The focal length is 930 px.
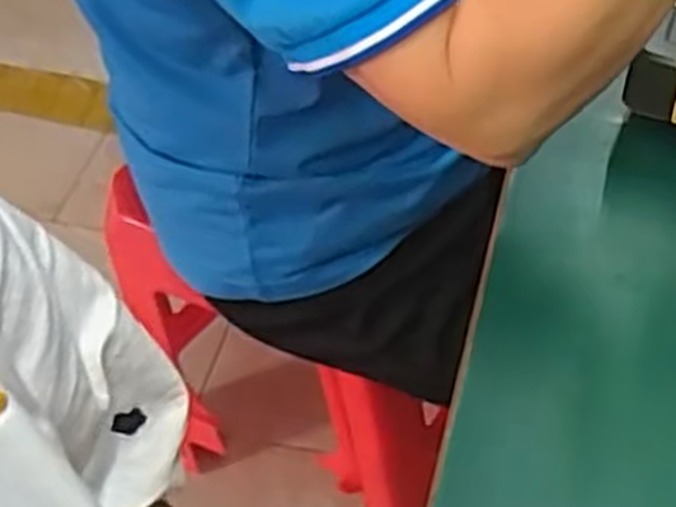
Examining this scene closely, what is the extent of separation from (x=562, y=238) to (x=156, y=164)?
1.035 feet

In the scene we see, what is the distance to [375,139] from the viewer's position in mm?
681

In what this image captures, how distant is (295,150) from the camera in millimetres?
675

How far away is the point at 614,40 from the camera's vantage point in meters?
0.41

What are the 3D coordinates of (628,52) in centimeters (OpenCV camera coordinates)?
(13.9, -9.8, 42.9)

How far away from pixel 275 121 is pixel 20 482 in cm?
39.7

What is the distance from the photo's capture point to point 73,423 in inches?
13.63

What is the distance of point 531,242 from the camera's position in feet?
1.76

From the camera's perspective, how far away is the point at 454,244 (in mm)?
731

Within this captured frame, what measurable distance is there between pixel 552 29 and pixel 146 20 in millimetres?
302

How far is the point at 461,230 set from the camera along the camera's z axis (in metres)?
0.73

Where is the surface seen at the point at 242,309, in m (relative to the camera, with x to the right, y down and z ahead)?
(-0.065, 0.044, 0.785)

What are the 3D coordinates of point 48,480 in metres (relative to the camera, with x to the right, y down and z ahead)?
(-0.077, 0.066, 0.303)

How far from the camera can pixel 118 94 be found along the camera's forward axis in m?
0.70

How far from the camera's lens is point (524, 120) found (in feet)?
1.48
